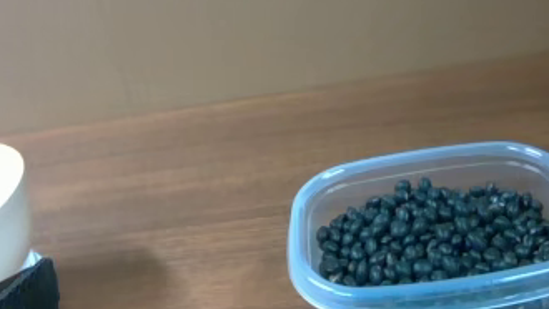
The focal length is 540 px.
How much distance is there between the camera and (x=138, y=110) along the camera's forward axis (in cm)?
66.3

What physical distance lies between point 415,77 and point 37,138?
45.0cm

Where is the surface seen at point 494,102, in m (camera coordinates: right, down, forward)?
(0.222, -0.052, 0.523)

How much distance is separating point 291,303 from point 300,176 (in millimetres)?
145

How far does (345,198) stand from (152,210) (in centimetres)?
20.5

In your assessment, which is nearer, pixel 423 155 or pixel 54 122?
pixel 423 155

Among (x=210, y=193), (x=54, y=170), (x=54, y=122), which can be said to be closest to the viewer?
(x=210, y=193)

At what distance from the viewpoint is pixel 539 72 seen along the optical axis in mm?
557

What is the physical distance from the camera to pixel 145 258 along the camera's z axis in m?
0.425

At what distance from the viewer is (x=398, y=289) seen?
9.80 inches

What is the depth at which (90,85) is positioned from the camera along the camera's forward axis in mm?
648

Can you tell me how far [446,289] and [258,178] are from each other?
266 mm

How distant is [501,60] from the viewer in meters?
0.600

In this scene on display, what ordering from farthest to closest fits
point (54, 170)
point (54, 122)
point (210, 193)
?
point (54, 122)
point (54, 170)
point (210, 193)

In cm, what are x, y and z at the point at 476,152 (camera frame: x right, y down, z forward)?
(12.7, -0.1, 33.0)

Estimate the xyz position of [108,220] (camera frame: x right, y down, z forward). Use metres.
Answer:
(-0.139, 0.054, 0.480)

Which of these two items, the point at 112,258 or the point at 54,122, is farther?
the point at 54,122

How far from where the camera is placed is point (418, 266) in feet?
0.937

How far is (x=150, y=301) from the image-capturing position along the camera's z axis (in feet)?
1.265

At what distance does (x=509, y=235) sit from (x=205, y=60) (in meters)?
0.419

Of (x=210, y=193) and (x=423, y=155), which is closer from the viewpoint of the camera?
(x=423, y=155)

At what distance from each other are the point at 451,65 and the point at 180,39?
1.036 ft

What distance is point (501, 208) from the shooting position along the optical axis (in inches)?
12.50
